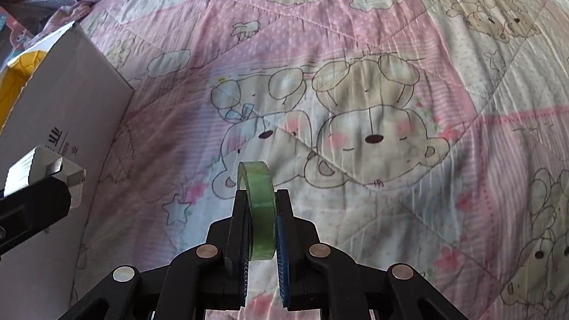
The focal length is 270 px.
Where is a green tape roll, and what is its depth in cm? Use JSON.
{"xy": [260, 210], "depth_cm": 10.6}
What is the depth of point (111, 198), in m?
0.23
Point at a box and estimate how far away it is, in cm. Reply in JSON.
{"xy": [65, 101], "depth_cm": 20.8}
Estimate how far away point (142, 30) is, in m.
0.39
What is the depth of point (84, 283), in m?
0.19
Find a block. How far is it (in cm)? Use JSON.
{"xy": [38, 173], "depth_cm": 8.6}
